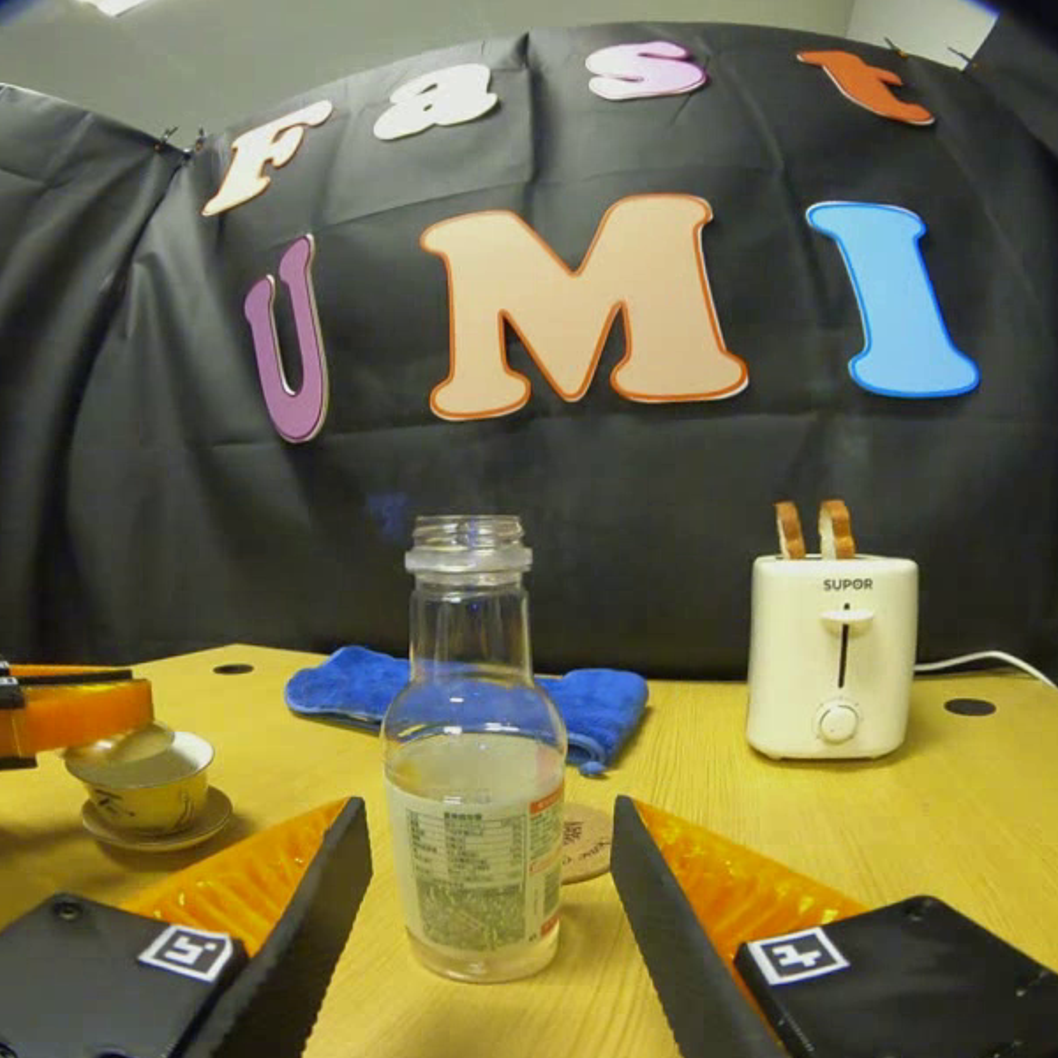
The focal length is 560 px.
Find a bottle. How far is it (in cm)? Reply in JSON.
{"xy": [471, 727], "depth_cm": 15.3}
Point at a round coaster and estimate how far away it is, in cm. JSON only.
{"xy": [588, 833], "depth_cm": 28.0}
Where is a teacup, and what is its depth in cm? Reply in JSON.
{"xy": [141, 771], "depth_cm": 22.7}
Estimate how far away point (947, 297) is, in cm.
42.9
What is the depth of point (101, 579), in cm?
94.8
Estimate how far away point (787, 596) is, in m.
0.358
